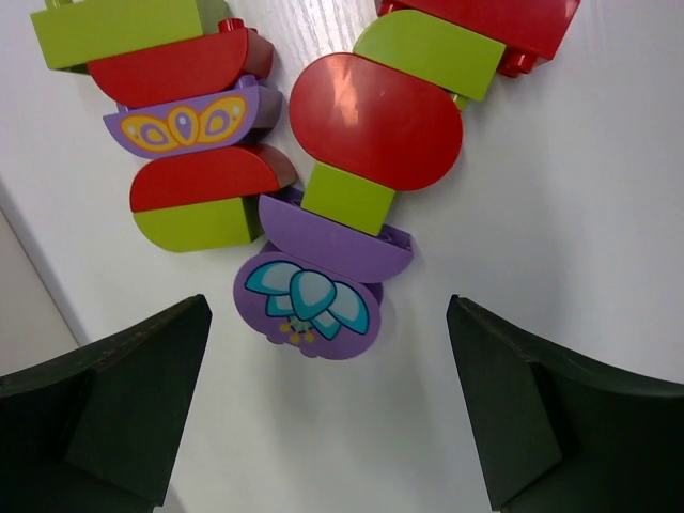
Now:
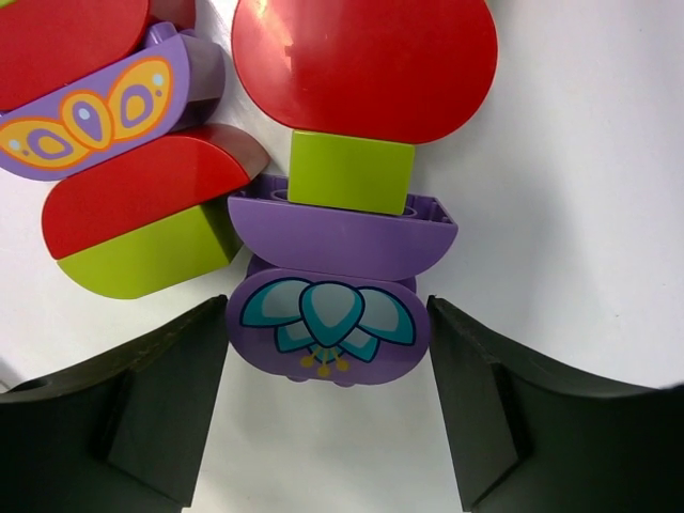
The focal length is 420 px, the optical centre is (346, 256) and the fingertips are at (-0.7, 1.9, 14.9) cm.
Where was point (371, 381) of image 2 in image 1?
[329, 356]
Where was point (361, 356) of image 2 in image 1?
[325, 334]
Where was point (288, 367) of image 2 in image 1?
[269, 328]
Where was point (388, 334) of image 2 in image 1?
[348, 322]
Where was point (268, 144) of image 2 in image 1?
[299, 167]
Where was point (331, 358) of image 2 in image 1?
[303, 330]
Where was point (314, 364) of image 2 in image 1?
[289, 332]
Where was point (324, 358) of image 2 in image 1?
[297, 328]
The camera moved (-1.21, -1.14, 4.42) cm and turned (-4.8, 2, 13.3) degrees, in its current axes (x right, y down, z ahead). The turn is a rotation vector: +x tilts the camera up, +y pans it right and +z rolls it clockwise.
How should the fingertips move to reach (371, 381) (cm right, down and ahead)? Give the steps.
Match in image 1: (329, 356)
Lens distortion: small
With the camera's turn undone = (329, 356) rotated by (4.8, -2, -13.3) degrees = (334, 323)
Parallax in y = 323 - 381 = -58 px
Pixels from centre = 323 - 256 = 67 px
Depth = (focal length * move down - pixels from centre * move ahead) / parallax = (420 * (-1.14) - 67 * 4.42) / (-58) = (-478.8 - 296.14) / (-58) = -774.94 / (-58) = 13.4 cm
Right of the camera = (x - centre x) * depth / focal length = (371 - 346) * 13.4 / 420 = 0.8 cm
Down from the camera = (y - centre y) * depth / focal length = (381 - 256) * 13.4 / 420 = 4.0 cm
Offset = (right, down, depth) - fingertips = (0.8, 4.0, 13.4) - (-0.7, 1.9, 14.9) = (1.5, 2.1, -1.5) cm
Would closing now pinch that exact spot? maybe
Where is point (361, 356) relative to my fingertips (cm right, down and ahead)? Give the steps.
Match in image 1: (325, 334)
Lens distortion: small
With the camera's turn undone = (325, 334) rotated by (4.8, -2, -13.3) degrees = (325, 303)
Parallax in y = 303 - 356 = -53 px
Pixels from centre = 303 - 256 = 47 px
Depth = (focal length * move down - pixels from centre * move ahead) / parallax = (420 * (-1.14) - 47 * 4.42) / (-53) = (-478.8 - 207.74) / (-53) = -686.54 / (-53) = 13.0 cm
Right of the camera = (x - centre x) * depth / focal length = (361 - 346) * 13.0 / 420 = 0.5 cm
Down from the camera = (y - centre y) * depth / focal length = (356 - 256) * 13.0 / 420 = 3.1 cm
Offset = (right, down, depth) - fingertips = (0.5, 3.1, 13.0) - (-0.7, 1.9, 14.9) = (1.2, 1.2, -1.9) cm
Would closing now pinch that exact spot? yes
